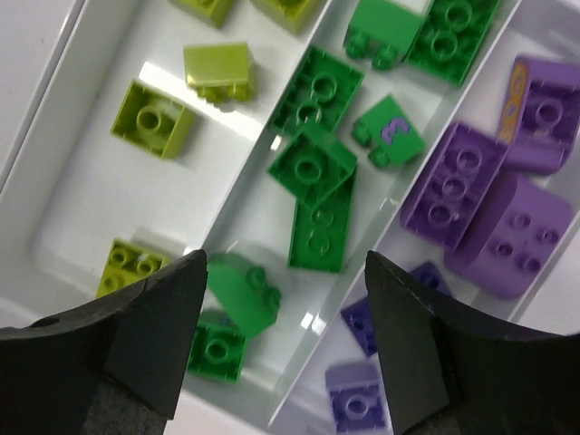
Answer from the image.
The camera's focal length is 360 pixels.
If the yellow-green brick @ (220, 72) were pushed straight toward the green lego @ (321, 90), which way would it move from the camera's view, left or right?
right
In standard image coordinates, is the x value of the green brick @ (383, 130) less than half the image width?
no
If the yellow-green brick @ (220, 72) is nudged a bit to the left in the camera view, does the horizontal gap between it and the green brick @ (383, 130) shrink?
no
